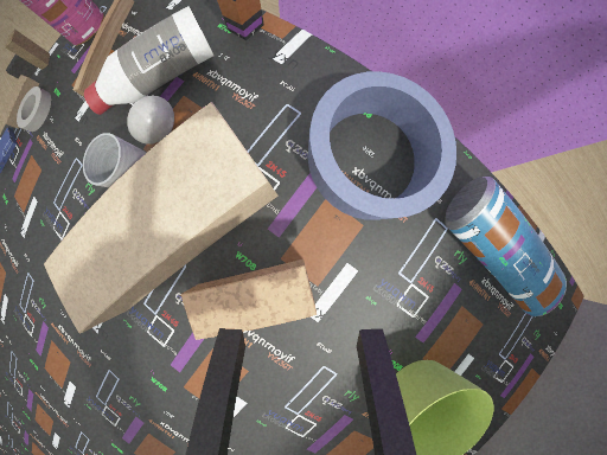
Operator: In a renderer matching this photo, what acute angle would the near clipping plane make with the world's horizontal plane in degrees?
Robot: 1 degree
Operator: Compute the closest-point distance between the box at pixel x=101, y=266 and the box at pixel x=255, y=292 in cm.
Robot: 1.9 centimeters
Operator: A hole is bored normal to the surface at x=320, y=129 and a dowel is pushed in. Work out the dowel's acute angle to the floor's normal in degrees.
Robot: 0 degrees
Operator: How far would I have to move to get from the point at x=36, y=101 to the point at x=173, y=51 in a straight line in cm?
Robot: 20.7 centimeters
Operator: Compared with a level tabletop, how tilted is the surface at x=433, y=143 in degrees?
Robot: 90 degrees
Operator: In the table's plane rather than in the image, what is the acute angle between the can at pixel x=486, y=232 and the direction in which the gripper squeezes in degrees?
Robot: 39 degrees
